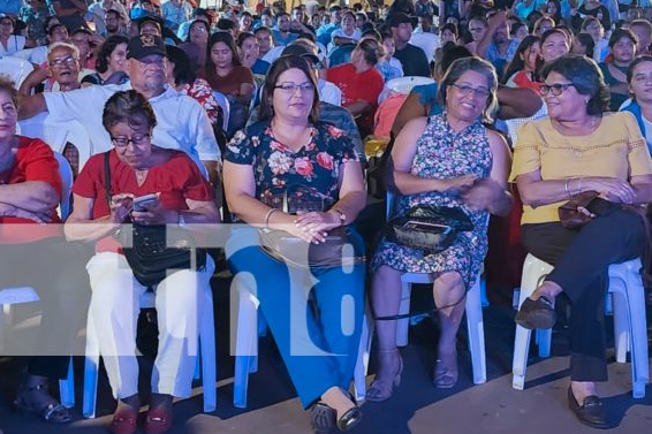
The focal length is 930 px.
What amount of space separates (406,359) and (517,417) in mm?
713

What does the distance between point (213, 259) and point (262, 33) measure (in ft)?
19.6

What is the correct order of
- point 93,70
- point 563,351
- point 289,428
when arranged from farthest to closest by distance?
point 93,70
point 563,351
point 289,428

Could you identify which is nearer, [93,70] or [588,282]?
[588,282]

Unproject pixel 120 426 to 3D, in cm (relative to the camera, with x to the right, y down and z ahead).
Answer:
(-74, 75, 337)

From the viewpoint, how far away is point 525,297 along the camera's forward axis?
12.5 ft

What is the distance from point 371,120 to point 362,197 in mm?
3098

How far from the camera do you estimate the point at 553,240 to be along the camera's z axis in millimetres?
3797

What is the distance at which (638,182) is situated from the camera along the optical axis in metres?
3.88

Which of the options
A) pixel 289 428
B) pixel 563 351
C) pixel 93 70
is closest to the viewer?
pixel 289 428

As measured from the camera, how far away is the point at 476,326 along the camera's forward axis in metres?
3.83

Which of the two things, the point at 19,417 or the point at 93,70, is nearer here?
the point at 19,417

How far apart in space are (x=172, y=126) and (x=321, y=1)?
28385mm

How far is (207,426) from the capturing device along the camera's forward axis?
3473 mm

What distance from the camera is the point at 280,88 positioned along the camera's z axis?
12.5 feet

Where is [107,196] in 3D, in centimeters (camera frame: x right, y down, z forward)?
(-84, -8, 360)

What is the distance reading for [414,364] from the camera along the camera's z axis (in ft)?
13.2

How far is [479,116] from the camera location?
4.07m

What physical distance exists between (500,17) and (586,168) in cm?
536

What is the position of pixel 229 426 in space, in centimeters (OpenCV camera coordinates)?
(-36, 78, 347)

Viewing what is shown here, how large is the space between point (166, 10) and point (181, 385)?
14455mm

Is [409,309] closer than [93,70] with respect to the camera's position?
Yes

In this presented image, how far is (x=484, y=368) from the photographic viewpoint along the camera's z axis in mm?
3818
